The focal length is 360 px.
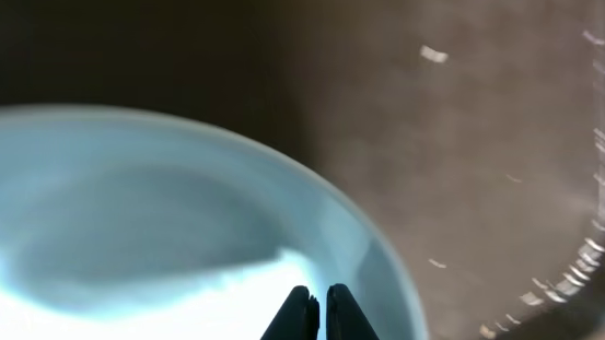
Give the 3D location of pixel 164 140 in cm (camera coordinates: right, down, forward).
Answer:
(-3.6, -0.8, 9.4)

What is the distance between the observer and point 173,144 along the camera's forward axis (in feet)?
0.310

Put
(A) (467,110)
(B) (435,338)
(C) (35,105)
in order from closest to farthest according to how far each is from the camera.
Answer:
(C) (35,105)
(A) (467,110)
(B) (435,338)

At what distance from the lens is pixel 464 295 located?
13.7 centimetres

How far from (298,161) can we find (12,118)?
0.070 meters

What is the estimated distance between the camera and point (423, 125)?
0.115m

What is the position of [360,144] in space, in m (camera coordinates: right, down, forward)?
(0.018, -0.008, 0.111)

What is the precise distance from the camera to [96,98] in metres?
0.089

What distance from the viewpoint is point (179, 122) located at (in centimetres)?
9.5

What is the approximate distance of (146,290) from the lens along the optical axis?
10.0 cm

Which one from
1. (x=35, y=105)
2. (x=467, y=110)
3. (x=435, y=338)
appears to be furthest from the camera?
(x=435, y=338)

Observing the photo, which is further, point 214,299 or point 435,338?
point 435,338

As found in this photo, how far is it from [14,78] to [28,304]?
2.24 inches

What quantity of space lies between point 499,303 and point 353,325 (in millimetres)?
106

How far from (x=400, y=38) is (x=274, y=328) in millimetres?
87

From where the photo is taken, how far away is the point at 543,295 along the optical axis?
0.488ft

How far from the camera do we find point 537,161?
131mm

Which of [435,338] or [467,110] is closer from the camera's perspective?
[467,110]

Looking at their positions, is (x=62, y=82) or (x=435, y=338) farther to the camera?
(x=435, y=338)

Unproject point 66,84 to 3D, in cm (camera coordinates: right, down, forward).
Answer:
(-5.6, -2.0, 8.7)

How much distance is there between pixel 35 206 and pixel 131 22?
0.167ft

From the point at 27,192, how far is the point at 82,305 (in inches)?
1.30

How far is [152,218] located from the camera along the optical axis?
0.318 feet
